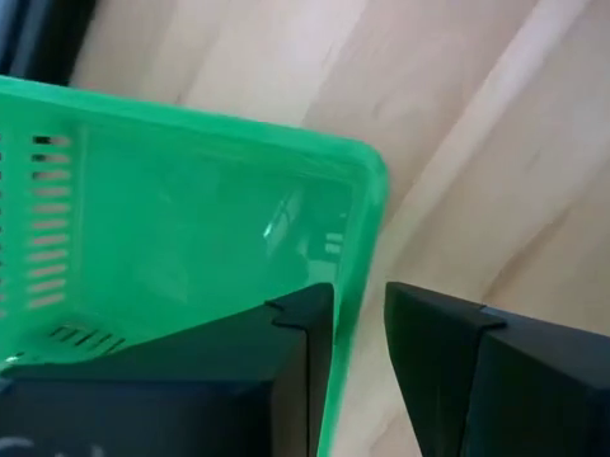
What is the depth value of point (118, 292), in metres? Round it. Reply in plain English.
Point (118, 292) sits about 0.19 metres away.

What's the depth of point (542, 192) in this frame, in metres? Round it. Reply in plain English.
Somewhere near 0.14 metres.

Is point (563, 111) farther from the camera than point (64, 70)? (yes/no)
No

What's the depth of point (75, 211) in this frame, in metres? Round it. Reply in plain English.
Depth: 0.18 metres.

depth from camera for point (92, 279)
(in metres) Round it. Reply in plain English.
0.19 metres or so.

I need the actual distance from point (118, 292) to point (542, 192), not the on-screen one. (in metres) Round it. Reply in plain English.
I'd say 0.18 metres.

Give me the range from the camera to point (184, 28). (in metres) Round it. Reply in plain English.
Estimated at 0.17 metres.

Straight-line distance, point (64, 70) to point (563, 111), in metres? Round it. Reply in plain English.
~0.20 metres

